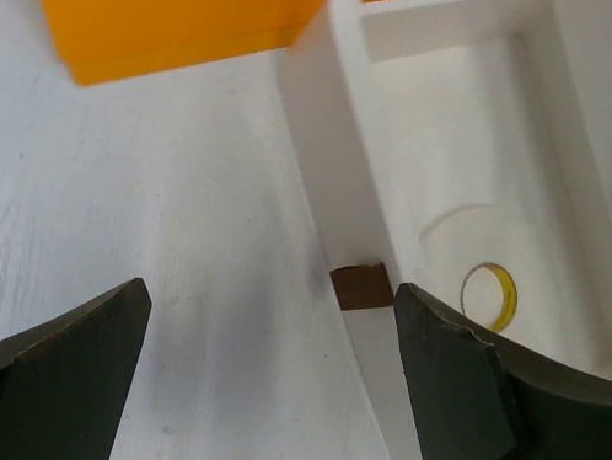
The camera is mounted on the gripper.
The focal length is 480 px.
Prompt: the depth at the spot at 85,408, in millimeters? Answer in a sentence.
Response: The depth of the spot at 85,408 is 105 millimeters.

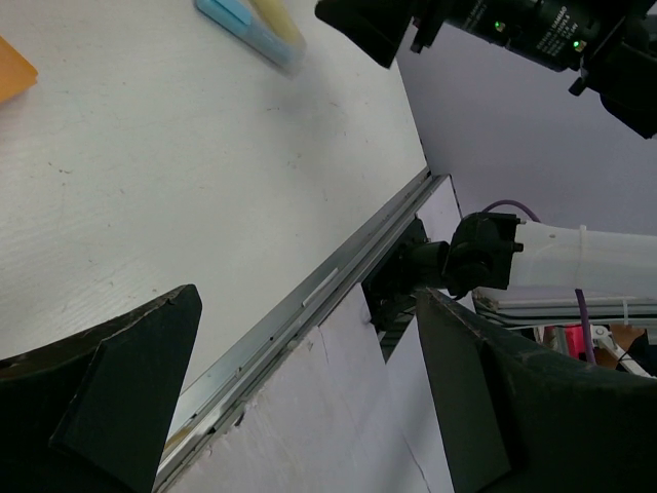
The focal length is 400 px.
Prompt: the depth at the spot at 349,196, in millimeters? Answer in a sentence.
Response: The depth of the spot at 349,196 is 469 millimeters.

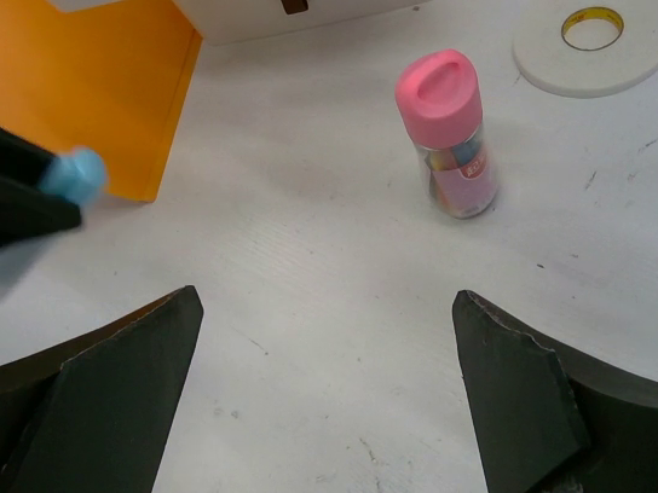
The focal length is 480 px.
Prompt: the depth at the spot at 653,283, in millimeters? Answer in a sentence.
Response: The depth of the spot at 653,283 is 271 millimeters.

